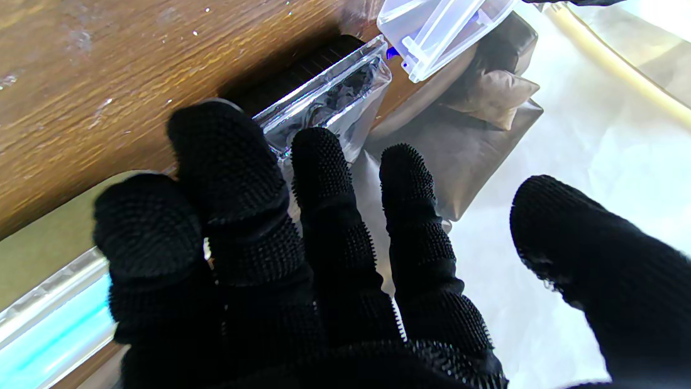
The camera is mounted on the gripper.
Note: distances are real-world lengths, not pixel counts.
line length the point at (632, 258) to the point at (676, 104)	108.7 centimetres
range to the point at (473, 116)	68.0 centimetres
the point at (497, 145) distance to camera	66.5 centimetres
